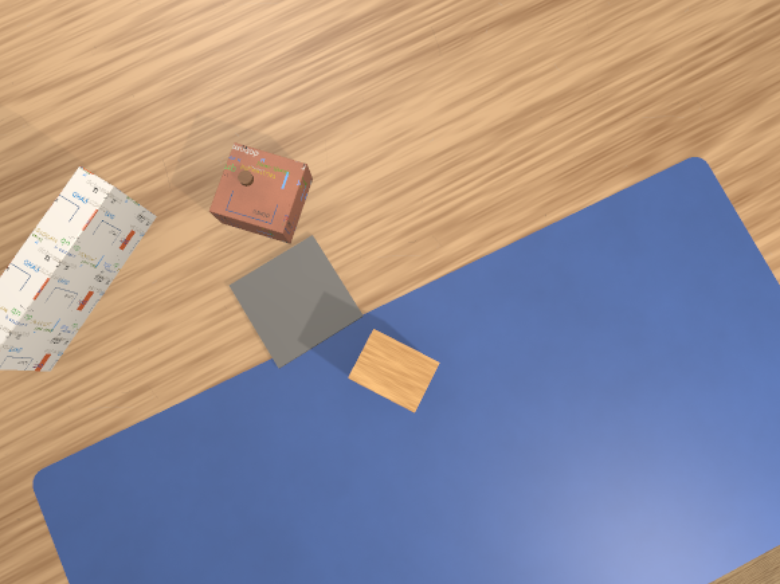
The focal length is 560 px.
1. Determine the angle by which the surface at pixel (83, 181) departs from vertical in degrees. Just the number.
90
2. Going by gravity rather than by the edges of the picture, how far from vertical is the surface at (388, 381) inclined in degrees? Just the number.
90
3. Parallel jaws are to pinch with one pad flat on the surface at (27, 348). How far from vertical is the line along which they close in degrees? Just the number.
90
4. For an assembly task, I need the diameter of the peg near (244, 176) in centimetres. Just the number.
1.3
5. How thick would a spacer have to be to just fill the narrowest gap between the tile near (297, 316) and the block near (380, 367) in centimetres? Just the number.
2.0
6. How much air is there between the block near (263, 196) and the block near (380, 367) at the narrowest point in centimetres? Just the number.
11.8
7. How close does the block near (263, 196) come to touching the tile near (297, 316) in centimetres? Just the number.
0.5
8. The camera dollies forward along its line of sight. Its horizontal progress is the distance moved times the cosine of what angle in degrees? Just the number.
81
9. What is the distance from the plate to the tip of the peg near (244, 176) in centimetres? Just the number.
0.6
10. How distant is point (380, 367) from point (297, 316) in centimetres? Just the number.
10.2
